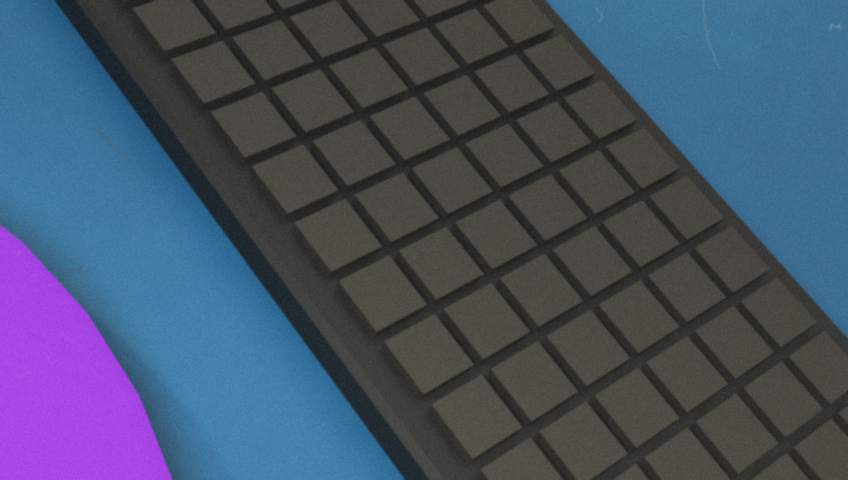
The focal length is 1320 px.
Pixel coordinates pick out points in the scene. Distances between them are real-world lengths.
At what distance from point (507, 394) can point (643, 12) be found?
0.554ft

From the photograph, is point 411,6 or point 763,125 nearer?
point 411,6

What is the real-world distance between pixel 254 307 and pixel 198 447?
4.1 cm

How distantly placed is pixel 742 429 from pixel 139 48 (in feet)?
0.600

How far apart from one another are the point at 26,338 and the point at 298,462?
68 millimetres

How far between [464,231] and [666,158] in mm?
71

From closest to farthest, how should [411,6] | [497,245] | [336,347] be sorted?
[336,347], [497,245], [411,6]

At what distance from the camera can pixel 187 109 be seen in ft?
1.113

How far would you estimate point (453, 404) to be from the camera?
310mm

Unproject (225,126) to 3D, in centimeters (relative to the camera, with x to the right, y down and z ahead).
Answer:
(-5.0, -2.9, 33.6)

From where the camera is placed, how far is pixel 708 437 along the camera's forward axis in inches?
12.82

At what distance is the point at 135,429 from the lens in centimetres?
28.1

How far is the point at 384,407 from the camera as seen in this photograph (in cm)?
30.9

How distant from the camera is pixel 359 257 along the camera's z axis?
325 mm

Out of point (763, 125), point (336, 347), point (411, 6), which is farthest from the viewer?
point (763, 125)

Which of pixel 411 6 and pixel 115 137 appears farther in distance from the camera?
pixel 411 6

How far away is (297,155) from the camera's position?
0.337 metres

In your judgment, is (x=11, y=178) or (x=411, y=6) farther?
(x=411, y=6)

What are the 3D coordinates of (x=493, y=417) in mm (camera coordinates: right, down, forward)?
(16, 42, 311)

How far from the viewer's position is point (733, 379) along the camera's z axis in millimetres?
339

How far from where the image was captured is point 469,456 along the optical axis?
30.4 cm

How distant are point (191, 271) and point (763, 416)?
149 millimetres

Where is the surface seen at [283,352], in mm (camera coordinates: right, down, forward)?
(-34, 28, 324)
